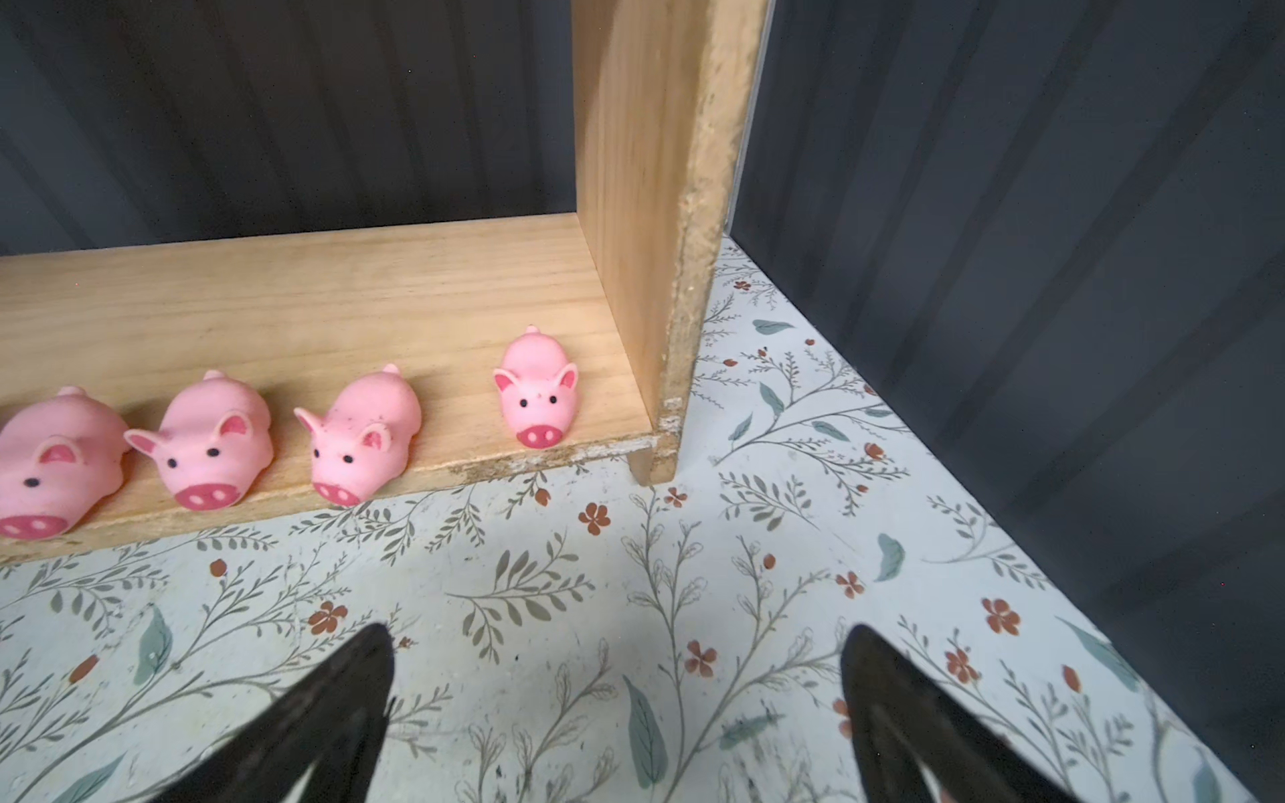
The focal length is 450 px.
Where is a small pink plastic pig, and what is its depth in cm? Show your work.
Position in the image: (211, 444)
Opposite edges: (175, 396), (250, 486)
Span in the image = √((250 − 175)² + (486 − 396)²) = 117 px
Physical span ≈ 4.3 cm
Depth = focal length × physical span / span in the image = 450 × 4.3 / 117 = 16.5 cm
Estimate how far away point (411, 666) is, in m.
0.19
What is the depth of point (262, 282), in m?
0.26
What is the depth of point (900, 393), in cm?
34.6
